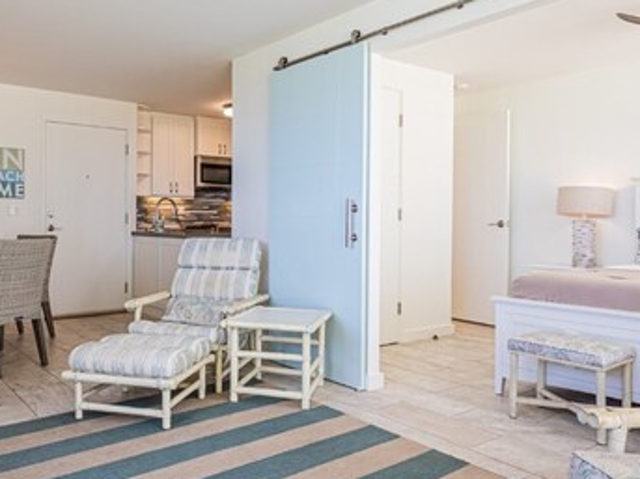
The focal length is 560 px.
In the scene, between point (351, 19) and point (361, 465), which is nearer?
point (361, 465)

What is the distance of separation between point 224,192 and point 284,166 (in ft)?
10.8

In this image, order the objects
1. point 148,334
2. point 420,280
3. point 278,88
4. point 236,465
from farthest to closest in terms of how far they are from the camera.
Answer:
1. point 420,280
2. point 278,88
3. point 148,334
4. point 236,465

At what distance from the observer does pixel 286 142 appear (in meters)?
3.88

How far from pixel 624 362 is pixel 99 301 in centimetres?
471

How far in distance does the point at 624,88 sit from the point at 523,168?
40.6 inches

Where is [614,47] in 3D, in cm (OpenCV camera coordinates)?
(214, -143, 449)

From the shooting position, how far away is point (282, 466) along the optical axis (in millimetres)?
2339

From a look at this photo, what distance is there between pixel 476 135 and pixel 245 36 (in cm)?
288

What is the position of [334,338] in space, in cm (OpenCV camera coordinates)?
(8, 62, 362)

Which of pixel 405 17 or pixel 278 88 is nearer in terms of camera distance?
pixel 405 17

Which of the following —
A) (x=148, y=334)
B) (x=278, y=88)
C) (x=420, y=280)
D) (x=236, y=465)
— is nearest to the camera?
(x=236, y=465)

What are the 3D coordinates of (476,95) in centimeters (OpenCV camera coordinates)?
(156, -147, 598)

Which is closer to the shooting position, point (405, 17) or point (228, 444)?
point (228, 444)

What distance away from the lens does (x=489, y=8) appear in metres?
2.86

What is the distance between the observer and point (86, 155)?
561cm

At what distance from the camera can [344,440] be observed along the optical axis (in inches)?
105

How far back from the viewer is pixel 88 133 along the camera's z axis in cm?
562

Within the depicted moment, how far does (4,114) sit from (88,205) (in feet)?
3.96

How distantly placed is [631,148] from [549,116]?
741 millimetres

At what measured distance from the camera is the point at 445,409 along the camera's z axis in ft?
10.5

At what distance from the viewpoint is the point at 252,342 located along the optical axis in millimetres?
3706

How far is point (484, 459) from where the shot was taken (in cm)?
255
